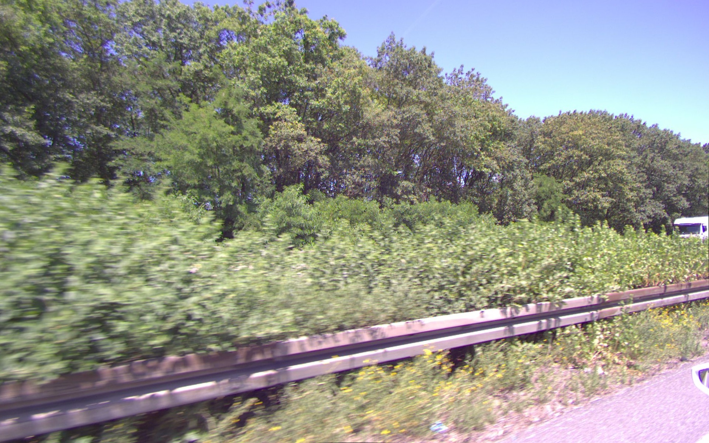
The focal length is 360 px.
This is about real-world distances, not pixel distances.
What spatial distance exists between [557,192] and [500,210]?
25.5ft

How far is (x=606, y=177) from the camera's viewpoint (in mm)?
50825

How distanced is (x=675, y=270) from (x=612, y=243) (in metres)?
0.98

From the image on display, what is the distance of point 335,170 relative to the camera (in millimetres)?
34912

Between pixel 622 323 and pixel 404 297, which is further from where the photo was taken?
pixel 622 323

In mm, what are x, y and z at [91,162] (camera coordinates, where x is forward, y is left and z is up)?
(35925, 26272, 5837)

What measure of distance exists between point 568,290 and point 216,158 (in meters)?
25.1

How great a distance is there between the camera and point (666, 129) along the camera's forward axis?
61.8 m

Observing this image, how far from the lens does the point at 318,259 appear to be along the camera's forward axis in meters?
3.83

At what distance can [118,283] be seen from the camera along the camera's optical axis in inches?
80.6

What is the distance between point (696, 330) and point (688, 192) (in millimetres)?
78014

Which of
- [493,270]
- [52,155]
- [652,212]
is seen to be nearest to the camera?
[493,270]

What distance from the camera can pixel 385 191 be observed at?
132ft

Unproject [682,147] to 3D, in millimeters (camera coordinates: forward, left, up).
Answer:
(60904, -54449, 12363)

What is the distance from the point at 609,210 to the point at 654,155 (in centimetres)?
1565

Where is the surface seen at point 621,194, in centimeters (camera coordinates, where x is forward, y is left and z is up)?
(5019, -3651, 395)

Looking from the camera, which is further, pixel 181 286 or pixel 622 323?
pixel 622 323

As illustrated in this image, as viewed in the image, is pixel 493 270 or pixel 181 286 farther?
pixel 493 270

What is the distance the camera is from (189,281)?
2.48m

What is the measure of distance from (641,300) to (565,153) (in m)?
54.6

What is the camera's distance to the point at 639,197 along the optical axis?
55.1 m

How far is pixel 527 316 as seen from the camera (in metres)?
3.80

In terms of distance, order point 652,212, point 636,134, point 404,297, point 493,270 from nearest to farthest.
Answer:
point 404,297
point 493,270
point 652,212
point 636,134
